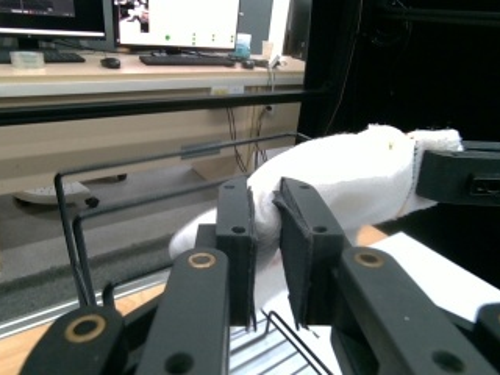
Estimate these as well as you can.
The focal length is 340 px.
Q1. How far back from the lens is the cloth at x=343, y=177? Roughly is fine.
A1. approx. 13 centimeters

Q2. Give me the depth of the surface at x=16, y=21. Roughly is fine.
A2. approx. 127 centimeters

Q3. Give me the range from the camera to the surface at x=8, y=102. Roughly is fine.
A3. approx. 103 centimeters

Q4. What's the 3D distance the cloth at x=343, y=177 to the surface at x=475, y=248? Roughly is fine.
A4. approx. 136 centimeters

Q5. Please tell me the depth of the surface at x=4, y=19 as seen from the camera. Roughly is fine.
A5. approx. 125 centimeters

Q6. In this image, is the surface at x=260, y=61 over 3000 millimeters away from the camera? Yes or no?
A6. no

